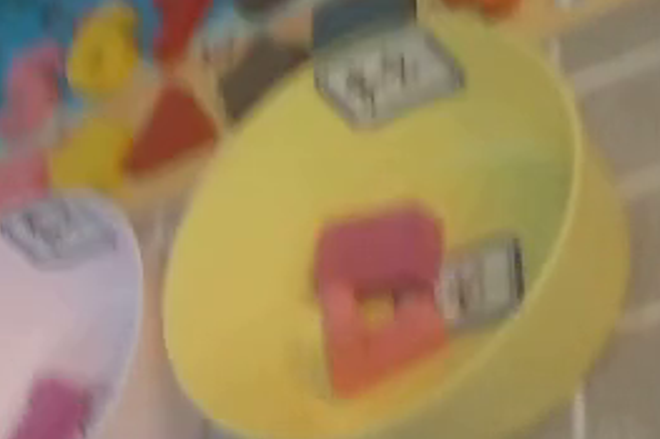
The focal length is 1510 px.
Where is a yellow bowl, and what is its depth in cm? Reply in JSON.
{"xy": [553, 267], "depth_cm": 31.1}
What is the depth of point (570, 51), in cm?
40.7
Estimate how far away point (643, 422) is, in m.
0.332
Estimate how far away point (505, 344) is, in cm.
31.2
